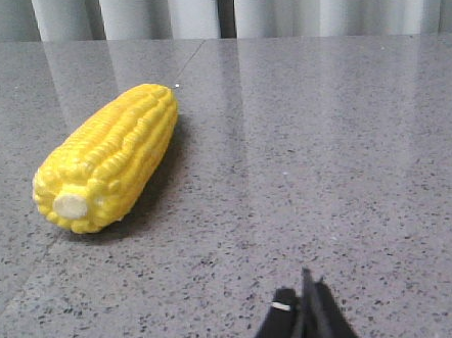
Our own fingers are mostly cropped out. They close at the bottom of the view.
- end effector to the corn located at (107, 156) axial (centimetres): 15.4
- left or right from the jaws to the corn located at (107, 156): left
